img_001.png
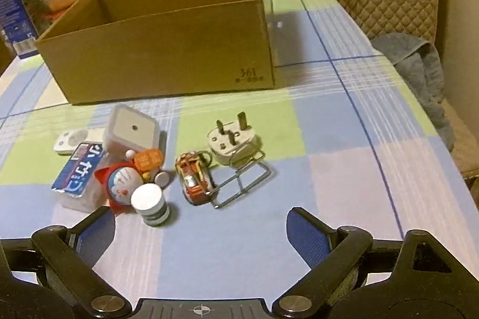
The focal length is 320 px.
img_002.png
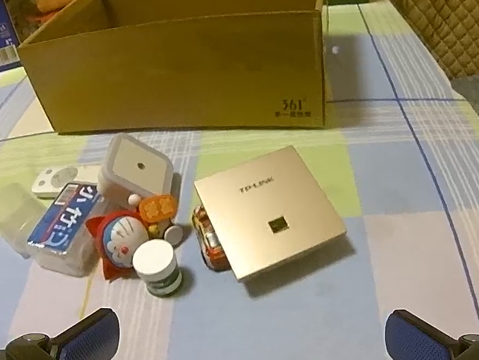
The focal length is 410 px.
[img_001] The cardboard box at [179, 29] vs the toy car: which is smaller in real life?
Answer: The toy car.
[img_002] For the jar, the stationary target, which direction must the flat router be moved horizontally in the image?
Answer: Left.
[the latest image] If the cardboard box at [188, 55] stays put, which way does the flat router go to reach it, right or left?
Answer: Left.
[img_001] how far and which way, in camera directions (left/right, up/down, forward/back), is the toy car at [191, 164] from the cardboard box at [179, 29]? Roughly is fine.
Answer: Right 16 mm, down 157 mm, back 41 mm.
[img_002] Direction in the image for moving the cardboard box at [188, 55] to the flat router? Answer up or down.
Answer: Down.
